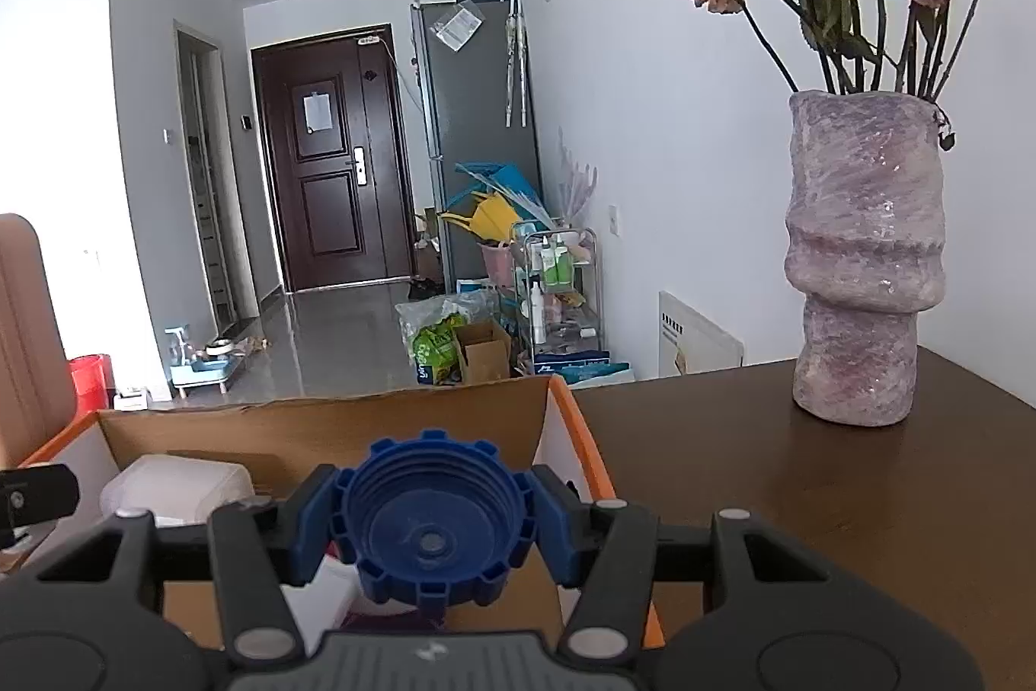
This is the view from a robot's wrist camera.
What's the blue cap located at (x=433, y=524)'s width in centimetres? Just the number.
4.5
Along the viewing direction, how far away is the blue cap located at (x=433, y=524) in centimetres? Just the number.
13.1
